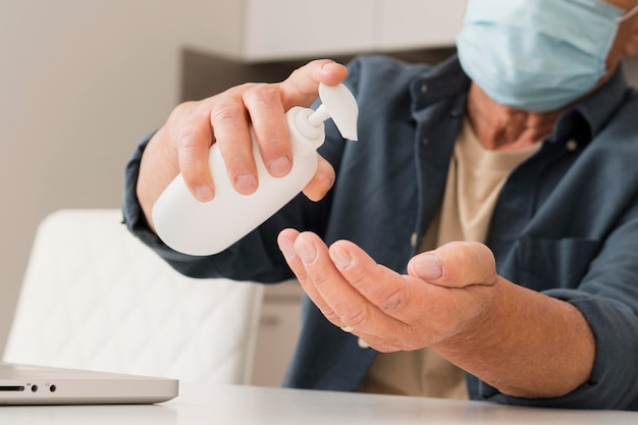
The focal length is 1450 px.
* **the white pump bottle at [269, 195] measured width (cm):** 6.9
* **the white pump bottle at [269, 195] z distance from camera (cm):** 109.8
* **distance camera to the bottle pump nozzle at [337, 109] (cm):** 105.1
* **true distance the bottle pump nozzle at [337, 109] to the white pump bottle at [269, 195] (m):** 0.092
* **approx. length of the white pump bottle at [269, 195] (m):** 0.178
